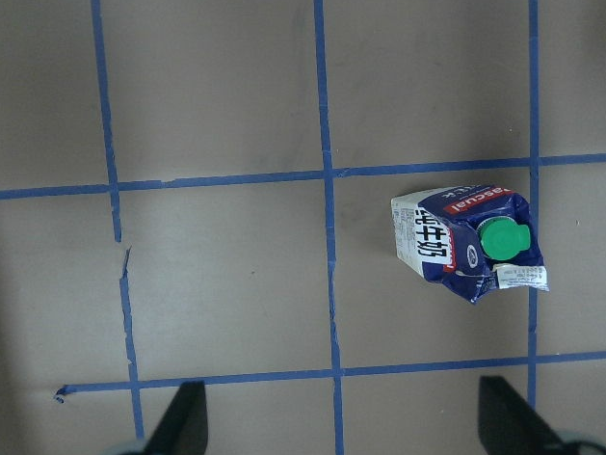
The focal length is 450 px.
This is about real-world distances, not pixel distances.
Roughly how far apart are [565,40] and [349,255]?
0.34m

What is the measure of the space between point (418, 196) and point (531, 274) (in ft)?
0.49

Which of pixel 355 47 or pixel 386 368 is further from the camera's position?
pixel 386 368

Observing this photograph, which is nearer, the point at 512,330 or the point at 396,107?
the point at 396,107

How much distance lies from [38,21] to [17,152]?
0.473ft

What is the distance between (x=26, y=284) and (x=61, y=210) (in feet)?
0.33

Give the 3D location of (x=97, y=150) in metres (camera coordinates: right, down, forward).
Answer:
(-0.230, -0.086, 0.503)

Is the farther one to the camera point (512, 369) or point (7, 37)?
point (512, 369)

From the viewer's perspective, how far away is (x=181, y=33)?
0.49 m

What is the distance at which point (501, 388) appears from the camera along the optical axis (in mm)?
133

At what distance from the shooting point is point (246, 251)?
0.52 meters

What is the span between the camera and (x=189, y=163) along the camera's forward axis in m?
0.51

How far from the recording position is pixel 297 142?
50.3 cm

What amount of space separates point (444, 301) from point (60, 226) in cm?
45.5

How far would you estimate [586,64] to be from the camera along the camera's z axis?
493 mm

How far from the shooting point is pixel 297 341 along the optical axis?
536mm

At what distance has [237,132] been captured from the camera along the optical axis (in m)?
0.50

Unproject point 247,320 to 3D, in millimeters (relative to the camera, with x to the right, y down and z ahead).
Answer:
(-66, 110, 532)

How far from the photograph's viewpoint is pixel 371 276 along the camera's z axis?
1.722 ft

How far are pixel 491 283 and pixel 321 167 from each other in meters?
0.24

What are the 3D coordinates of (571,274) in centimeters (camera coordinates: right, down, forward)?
(31.8, 5.5, 52.6)
